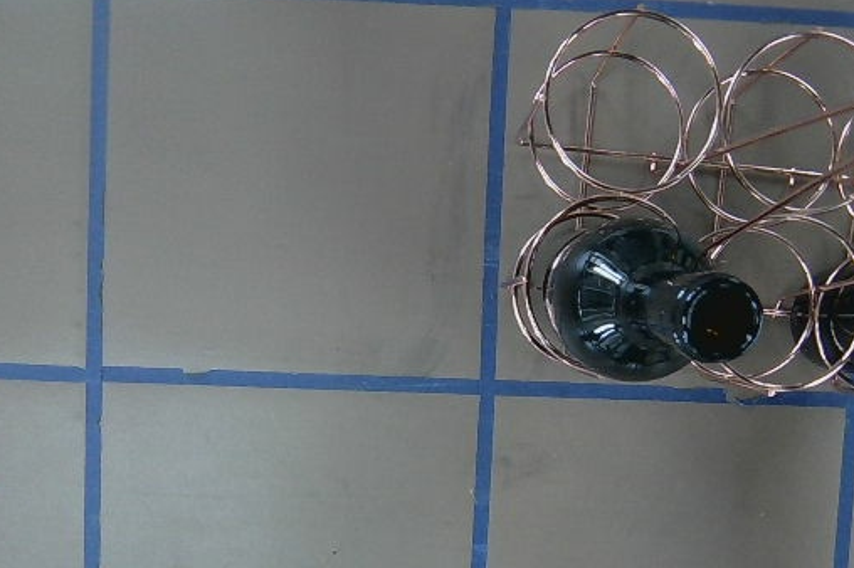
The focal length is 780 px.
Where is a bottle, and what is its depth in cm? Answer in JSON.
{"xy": [639, 305], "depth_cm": 30.0}
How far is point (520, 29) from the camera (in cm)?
47.8
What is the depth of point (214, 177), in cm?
47.8
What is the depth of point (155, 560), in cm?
49.4
